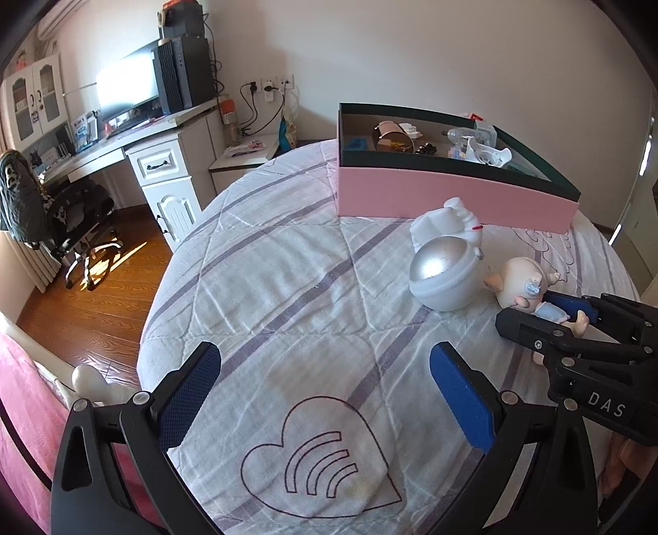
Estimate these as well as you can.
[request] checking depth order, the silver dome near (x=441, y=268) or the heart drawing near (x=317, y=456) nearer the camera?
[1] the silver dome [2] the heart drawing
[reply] 2
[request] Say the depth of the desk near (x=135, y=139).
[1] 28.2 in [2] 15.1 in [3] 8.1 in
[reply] 1
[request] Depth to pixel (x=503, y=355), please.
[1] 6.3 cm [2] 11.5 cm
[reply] 2
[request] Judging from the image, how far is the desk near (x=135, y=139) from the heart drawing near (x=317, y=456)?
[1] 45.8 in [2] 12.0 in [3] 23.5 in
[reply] 1
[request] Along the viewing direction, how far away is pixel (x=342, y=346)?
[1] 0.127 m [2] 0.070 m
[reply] 1
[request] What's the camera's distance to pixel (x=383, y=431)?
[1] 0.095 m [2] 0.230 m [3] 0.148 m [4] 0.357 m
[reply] 1
